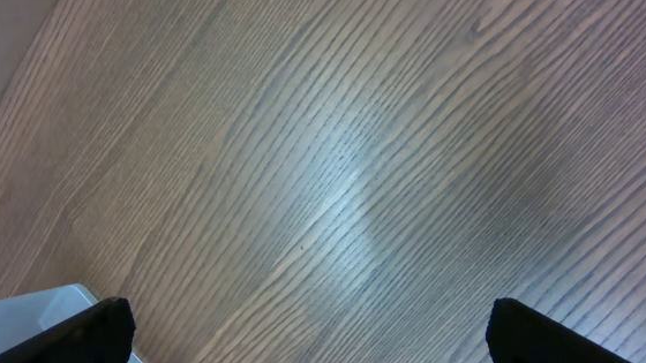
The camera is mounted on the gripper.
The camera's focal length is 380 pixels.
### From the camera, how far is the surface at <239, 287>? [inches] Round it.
Around 14 inches

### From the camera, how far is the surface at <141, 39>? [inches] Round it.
Around 15 inches

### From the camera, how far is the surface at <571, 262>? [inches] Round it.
Around 12 inches

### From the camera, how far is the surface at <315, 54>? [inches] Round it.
Around 13 inches

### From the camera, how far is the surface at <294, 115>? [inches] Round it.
Around 14 inches

